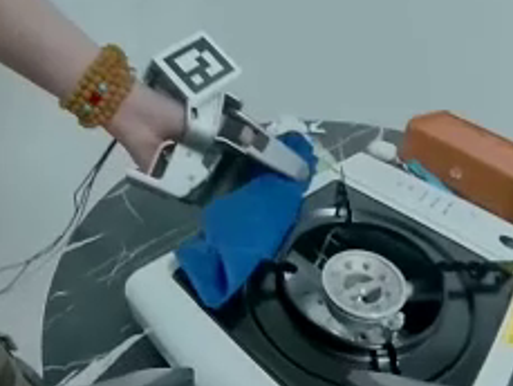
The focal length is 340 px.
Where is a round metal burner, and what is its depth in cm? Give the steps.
Position in the image: (366, 288)
Edges: (323, 266), (401, 305)
Size in pixels = √((401 - 323)² + (305 - 266)²) = 87 px
True size ≈ 6.8 cm
Depth = focal length × true size / size in pixels = 340 × 6.8 / 87 = 26.6 cm
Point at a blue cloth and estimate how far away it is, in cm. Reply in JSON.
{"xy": [216, 259], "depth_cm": 27.1}
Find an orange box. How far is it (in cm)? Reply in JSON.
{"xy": [500, 176], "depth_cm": 45.6}
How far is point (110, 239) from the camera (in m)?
0.409
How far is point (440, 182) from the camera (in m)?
0.537
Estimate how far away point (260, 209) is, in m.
0.319
